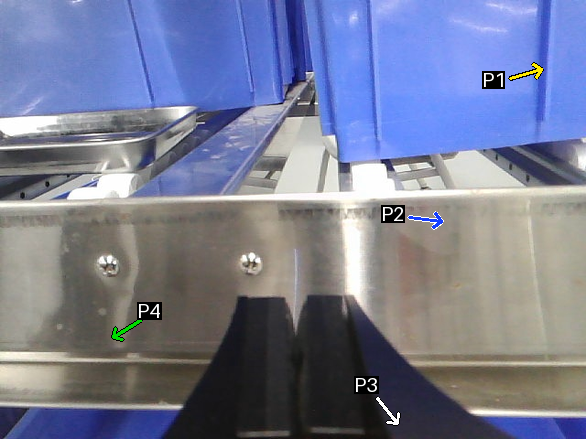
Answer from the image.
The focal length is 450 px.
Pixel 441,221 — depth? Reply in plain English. Pixel 441,221 is at a depth of 186 mm.
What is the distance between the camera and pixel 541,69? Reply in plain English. The camera is separated from pixel 541,69 by 292 mm.
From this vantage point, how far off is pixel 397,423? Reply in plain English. The camera sees pixel 397,423 at a depth of 66 mm.
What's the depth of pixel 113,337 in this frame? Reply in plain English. Pixel 113,337 lies at roughly 207 mm from the camera.
